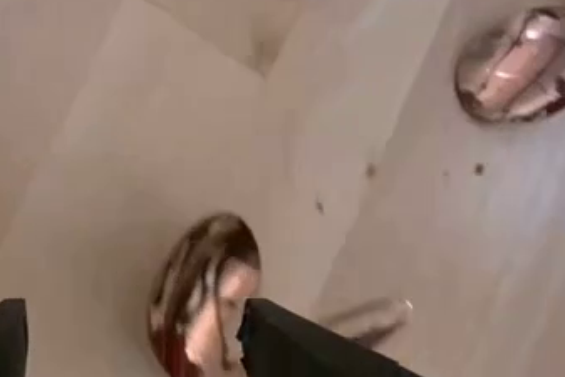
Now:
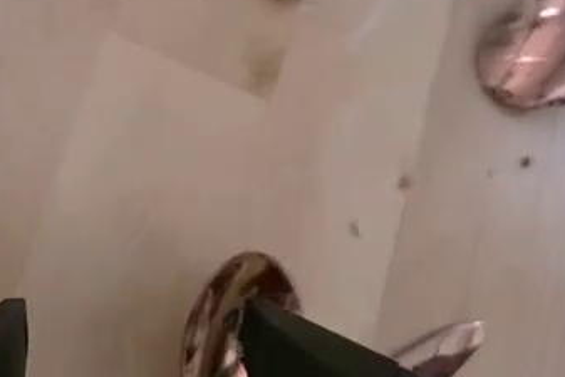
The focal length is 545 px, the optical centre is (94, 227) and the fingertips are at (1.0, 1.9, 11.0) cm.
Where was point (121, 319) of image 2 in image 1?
[103, 253]
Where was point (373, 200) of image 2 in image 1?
[340, 182]
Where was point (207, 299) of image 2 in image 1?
[182, 249]
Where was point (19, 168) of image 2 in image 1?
[30, 108]
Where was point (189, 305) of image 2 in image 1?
[165, 249]
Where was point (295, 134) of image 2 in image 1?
[283, 113]
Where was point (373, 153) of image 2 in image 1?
[348, 140]
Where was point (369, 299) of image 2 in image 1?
[321, 269]
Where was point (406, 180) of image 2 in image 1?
[373, 168]
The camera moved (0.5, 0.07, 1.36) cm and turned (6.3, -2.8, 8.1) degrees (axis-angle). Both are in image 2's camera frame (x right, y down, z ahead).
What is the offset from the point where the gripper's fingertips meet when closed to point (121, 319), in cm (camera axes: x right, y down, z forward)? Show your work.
Match in image 1: (103, 253)
Lens distortion: small
Without the rotation = (103, 253) rotated by (-6.3, 2.8, -8.1) degrees = (138, 310)
Disparity in x = 138 − 121 = 17 px
Pixels from centre = 138 − 94 = 44 px
Depth = (focal length × move right − pixels from centre × move ahead) ÷ disparity = (545 × 0.5 − 44 × 1.36) ÷ 17 = (272.5 − 59.84) ÷ 17 = 212.66 ÷ 17 = 12.5 cm
Right of the camera = (x − centre x) × depth ÷ focal length = (121 − 94) × 12.5 ÷ 545 = 0.6 cm
Down from the camera = (y − centre y) × depth ÷ focal length = (319 − 227) × 12.5 ÷ 545 = 2.1 cm
Offset = (right, down, depth) − fingertips = (0.6, 2.1, 12.5) − (1.0, 1.9, 11.0) = (-0.4, 0.2, 1.5) cm
Is that point where the fingertips would close? maybe
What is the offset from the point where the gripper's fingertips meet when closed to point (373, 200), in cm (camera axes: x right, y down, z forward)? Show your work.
Match in image 1: (340, 182)
Lens distortion: small
Without the rotation = (340, 182) rotated by (-6.3, 2.8, -8.1) degrees = (366, 205)
Disparity in x = 366 − 373 = -7 px, too small to triangulate
Depth by eye ≈ 14.7 cm
Right of the camera = (x − centre x) × depth ÷ focal length = (373 − 94) × 14.7 ÷ 545 = 7.5 cm
Down from the camera = (y − centre y) × depth ÷ focal length = (200 − 227) × 14.7 ÷ 545 = -0.7 cm
Offset = (right, down, depth) − fingertips = (7.5, -0.7, 14.7) − (1.0, 1.9, 11.0) = (6.5, -2.6, 3.7) cm
Is that point where the fingertips would close? no
